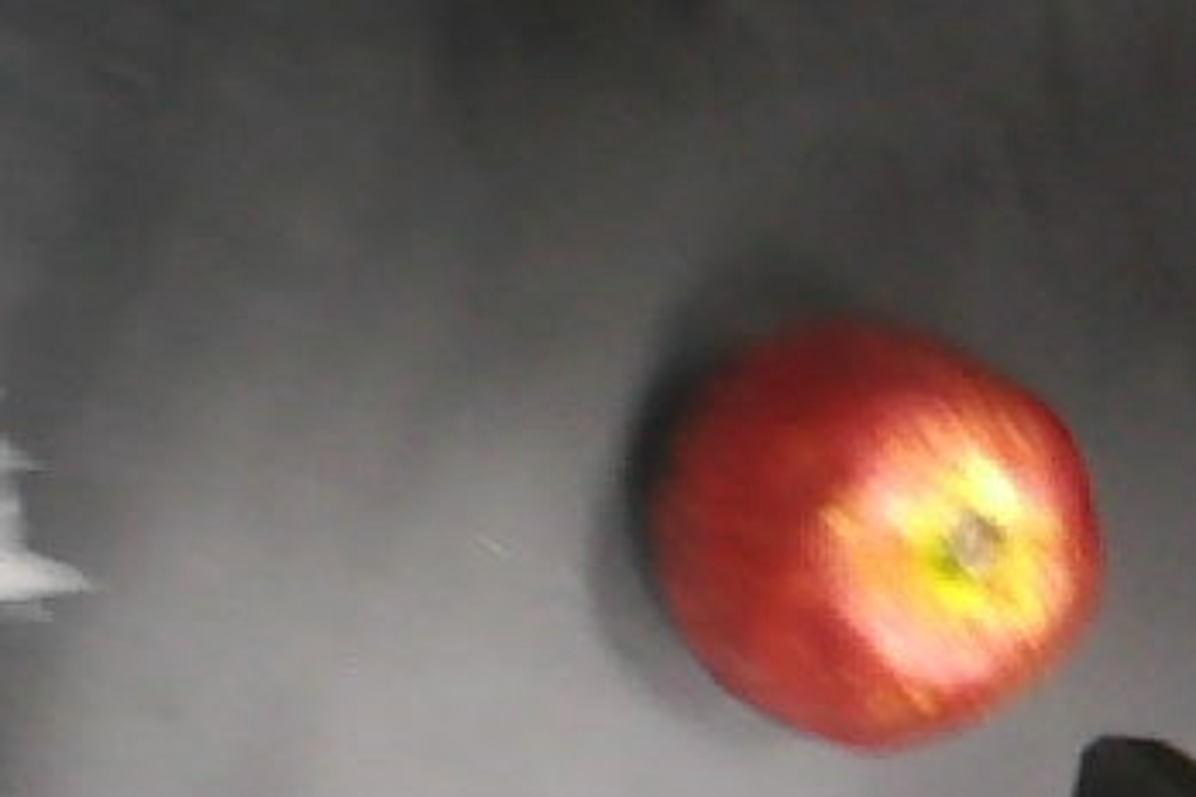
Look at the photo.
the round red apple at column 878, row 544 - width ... 8 centimeters.
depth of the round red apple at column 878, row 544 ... 28 centimeters.
